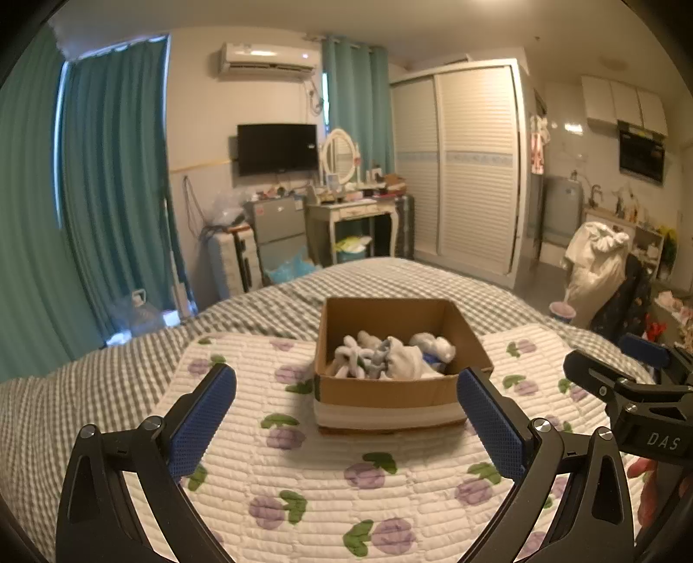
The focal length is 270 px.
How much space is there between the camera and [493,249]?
213.3 cm

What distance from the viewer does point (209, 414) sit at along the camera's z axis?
8.3cm

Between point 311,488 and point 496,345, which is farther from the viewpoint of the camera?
point 496,345

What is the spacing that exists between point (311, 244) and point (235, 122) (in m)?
1.236

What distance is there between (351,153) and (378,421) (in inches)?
100.05

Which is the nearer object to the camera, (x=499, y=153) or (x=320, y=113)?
(x=499, y=153)

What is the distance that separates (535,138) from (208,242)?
2.908 metres

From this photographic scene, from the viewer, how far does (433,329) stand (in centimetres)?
46.1

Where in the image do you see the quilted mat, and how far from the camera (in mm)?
[303, 511], 222 mm

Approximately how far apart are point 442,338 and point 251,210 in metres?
1.664

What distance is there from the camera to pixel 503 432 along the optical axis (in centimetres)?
6.8

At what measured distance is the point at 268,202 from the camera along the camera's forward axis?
1780 mm

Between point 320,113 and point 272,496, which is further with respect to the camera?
point 320,113

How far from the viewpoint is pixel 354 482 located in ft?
0.840

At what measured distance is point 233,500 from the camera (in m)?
0.223

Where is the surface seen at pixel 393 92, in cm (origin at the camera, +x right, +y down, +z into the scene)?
(55.5, -221.6, 234.4)

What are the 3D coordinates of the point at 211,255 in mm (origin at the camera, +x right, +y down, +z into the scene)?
(-967, -262, 1774)

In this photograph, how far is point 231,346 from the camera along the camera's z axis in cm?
45.4
